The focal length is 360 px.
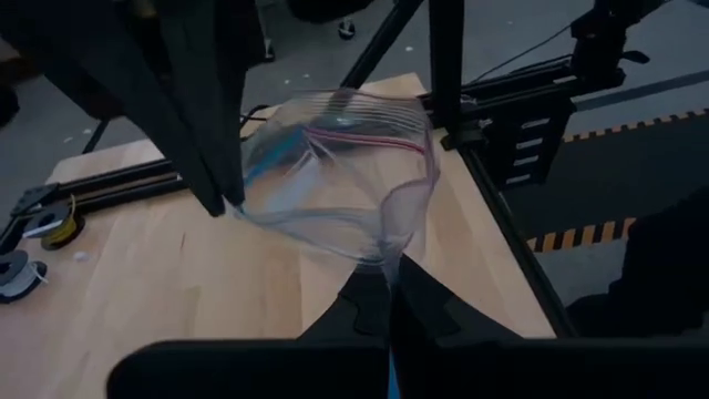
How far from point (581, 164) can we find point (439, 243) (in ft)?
3.96

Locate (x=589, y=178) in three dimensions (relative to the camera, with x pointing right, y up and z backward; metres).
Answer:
(0.856, 0.087, -1.306)

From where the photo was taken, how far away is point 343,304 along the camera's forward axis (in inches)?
2.78

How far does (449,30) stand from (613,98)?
5.263 ft

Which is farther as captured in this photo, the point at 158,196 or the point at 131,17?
the point at 158,196

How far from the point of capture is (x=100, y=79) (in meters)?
0.10

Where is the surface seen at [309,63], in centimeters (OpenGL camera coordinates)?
(-30.9, 91.0, -234.3)

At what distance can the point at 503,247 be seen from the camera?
41.8 cm

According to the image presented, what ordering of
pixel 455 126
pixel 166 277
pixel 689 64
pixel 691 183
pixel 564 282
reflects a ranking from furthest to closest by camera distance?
pixel 689 64 > pixel 691 183 > pixel 564 282 > pixel 455 126 > pixel 166 277

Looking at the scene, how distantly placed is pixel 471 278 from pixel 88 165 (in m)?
0.74

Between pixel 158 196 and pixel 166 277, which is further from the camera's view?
pixel 158 196

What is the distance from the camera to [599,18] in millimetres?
500

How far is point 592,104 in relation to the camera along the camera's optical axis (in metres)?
1.62

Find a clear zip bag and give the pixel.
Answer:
(331, 172)

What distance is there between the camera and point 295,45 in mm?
2567

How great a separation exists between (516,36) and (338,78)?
1.16 m

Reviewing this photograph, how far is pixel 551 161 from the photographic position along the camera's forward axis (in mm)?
659

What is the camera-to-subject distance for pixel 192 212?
556 millimetres
